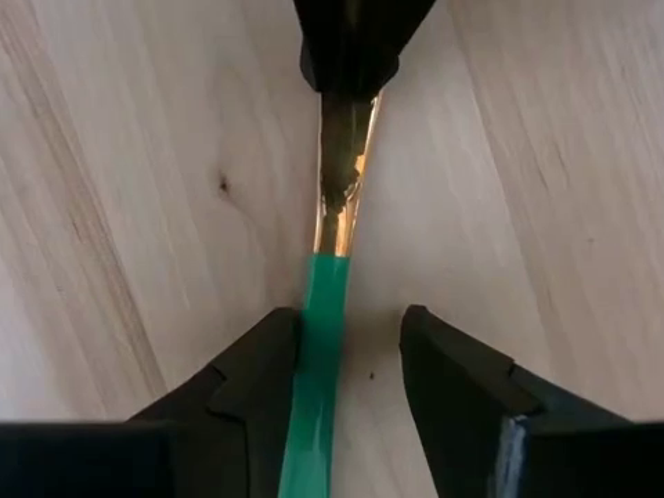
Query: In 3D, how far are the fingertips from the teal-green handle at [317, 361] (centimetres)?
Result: ~1.2 cm
